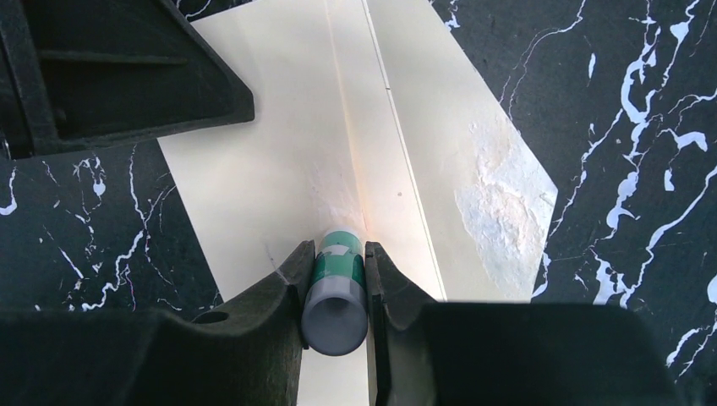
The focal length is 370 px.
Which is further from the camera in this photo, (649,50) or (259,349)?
(649,50)

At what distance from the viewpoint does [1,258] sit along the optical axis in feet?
0.61

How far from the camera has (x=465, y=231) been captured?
0.18 m

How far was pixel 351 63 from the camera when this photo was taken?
16.3 centimetres

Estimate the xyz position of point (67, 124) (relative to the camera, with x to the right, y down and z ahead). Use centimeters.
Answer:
(-8.0, -2.3, 10.0)

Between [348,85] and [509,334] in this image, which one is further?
[348,85]

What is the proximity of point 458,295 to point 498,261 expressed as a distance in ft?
0.09

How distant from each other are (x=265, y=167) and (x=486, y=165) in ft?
0.34

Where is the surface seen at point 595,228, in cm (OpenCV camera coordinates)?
(11.8, 1.1, 18.2)

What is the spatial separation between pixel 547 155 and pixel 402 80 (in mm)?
78

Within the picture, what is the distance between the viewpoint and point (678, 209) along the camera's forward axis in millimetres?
179

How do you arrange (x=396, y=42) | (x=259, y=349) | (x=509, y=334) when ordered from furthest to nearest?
(x=396, y=42) → (x=259, y=349) → (x=509, y=334)

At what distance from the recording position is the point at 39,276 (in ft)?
0.61

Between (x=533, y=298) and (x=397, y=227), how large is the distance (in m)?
0.08

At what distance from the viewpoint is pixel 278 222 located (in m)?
0.18

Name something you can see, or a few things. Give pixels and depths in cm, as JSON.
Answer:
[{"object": "green glue stick", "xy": [336, 283], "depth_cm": 11.3}]

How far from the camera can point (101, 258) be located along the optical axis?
18.5cm

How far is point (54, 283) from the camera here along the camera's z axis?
7.42 inches
